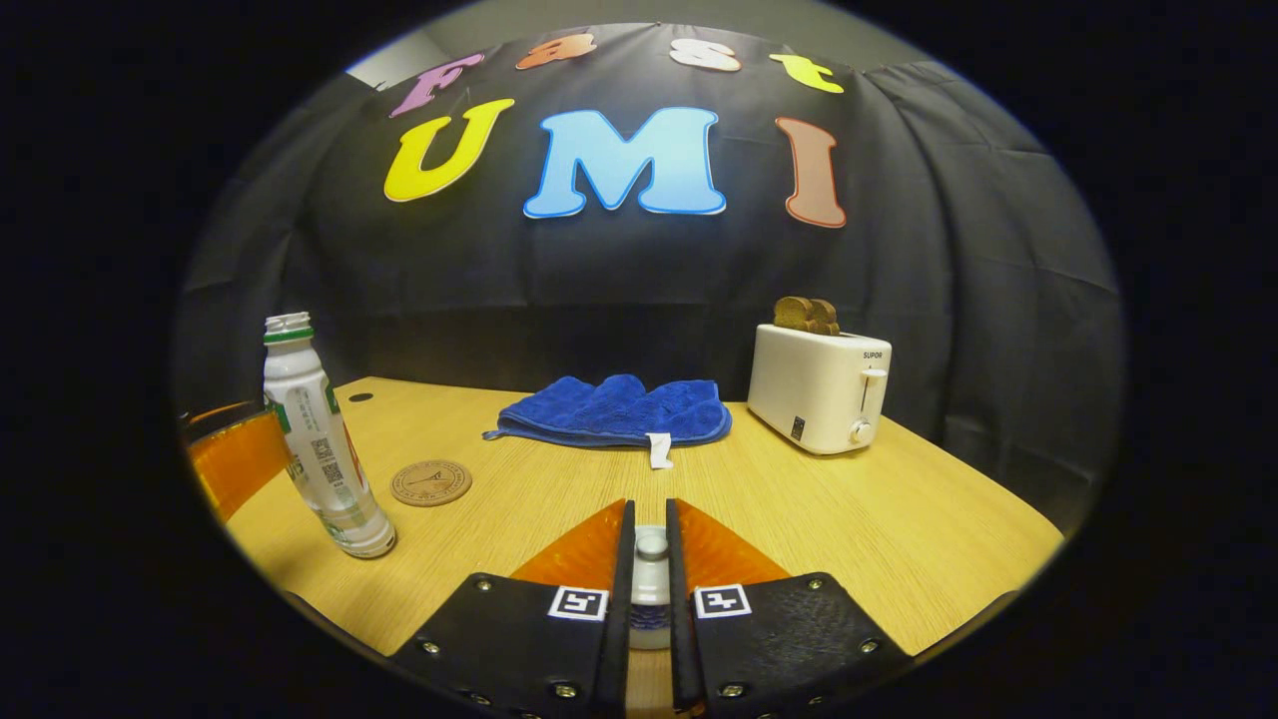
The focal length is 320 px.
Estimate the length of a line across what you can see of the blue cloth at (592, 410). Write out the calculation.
Physical size ≈ 29.6 cm
Opposite edges: (503, 410), (727, 410)
Size in the image = 727 - 503 = 224 px
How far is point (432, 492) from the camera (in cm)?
22.2
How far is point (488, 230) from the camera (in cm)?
54.8
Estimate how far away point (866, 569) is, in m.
0.137
